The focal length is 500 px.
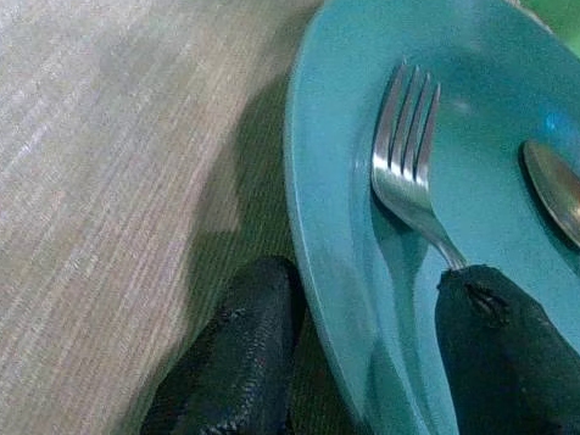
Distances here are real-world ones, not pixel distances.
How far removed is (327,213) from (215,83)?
57 millimetres

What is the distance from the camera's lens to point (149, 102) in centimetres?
12.3

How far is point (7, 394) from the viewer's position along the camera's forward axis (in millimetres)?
83

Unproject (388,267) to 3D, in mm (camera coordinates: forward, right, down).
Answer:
(124, 25, 13)

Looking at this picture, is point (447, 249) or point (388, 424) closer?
point (388, 424)

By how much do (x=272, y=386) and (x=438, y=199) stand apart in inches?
3.96

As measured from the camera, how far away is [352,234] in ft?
0.36

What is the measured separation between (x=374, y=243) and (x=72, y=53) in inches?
3.33

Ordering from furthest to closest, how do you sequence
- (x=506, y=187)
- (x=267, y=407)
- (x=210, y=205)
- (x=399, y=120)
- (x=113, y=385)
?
(x=506, y=187)
(x=399, y=120)
(x=210, y=205)
(x=113, y=385)
(x=267, y=407)

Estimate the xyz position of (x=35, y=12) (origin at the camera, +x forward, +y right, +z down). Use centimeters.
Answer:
(11.9, -5.8, -4.7)

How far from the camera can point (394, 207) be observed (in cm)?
13.3

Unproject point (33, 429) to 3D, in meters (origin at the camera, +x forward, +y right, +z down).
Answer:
(0.082, -0.042, 0.035)

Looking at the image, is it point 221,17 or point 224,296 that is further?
point 221,17

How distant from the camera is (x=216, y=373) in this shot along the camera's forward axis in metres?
0.07

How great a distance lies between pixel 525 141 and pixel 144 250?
16.0cm

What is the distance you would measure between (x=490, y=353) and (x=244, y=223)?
0.07 meters

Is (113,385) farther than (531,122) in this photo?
No

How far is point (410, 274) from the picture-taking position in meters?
0.13

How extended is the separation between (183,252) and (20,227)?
31 millimetres

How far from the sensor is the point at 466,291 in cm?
8.1

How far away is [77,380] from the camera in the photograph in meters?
0.09

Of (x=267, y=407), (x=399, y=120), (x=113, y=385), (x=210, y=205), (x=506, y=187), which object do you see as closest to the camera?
(x=267, y=407)

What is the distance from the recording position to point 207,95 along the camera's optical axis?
134mm
